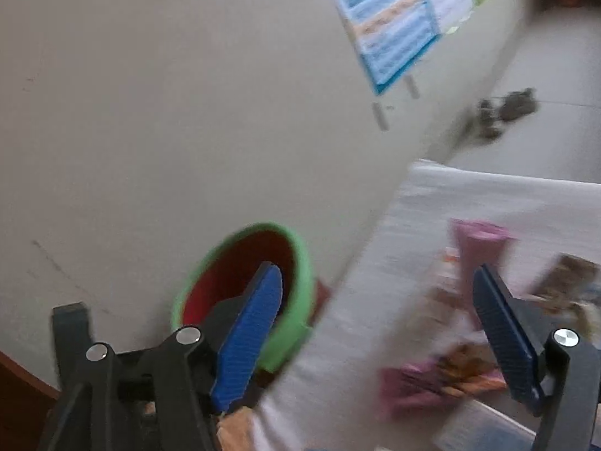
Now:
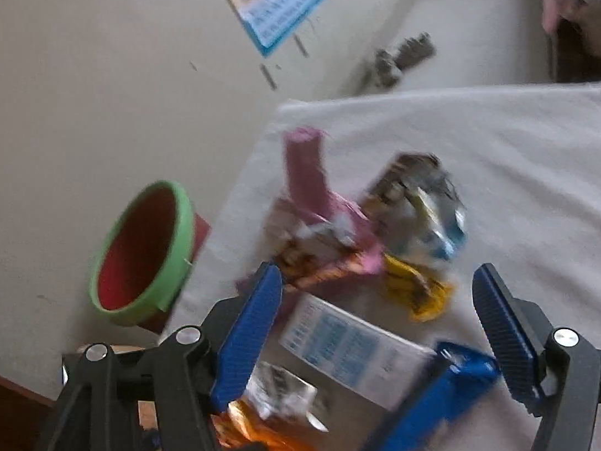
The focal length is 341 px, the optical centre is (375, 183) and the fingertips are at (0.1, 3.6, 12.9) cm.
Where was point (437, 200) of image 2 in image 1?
[600, 312]
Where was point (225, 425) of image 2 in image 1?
out of view
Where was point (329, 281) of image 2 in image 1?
[498, 388]
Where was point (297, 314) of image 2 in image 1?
[459, 417]
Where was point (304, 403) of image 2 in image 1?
out of view
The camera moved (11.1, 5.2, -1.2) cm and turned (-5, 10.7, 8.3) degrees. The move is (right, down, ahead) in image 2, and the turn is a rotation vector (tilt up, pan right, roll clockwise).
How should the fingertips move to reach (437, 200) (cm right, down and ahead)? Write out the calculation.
Match in image 1: (600, 312)
Lens distortion: too large to triangulate
Depth by eye ≈ 29.1 cm
Right of the camera = (x - centre x) · depth / focal length = (437 - 375) · 29.1 / 341 = 5.3 cm
Down from the camera = (y - centre y) · depth / focal length = (200 - 183) · 29.1 / 341 = 1.5 cm
From the fingertips = (right, down, depth) - fingertips = (5.3, 1.5, 29.1) - (0.1, 3.6, 12.9) = (5.2, -2.1, 16.2) cm
Between the fingers? no
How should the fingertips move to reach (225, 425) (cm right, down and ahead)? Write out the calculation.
Match in image 1: out of view, so can't triangulate
Depth by eye ≈ 20.4 cm
Right of the camera ≈ -12.1 cm
Down from the camera ≈ 19.5 cm
From the fingertips = (right, down, depth) - fingertips = (-12.1, 19.5, 20.4) - (0.1, 3.6, 12.9) = (-12.2, 15.9, 7.5) cm
Between the fingers? no
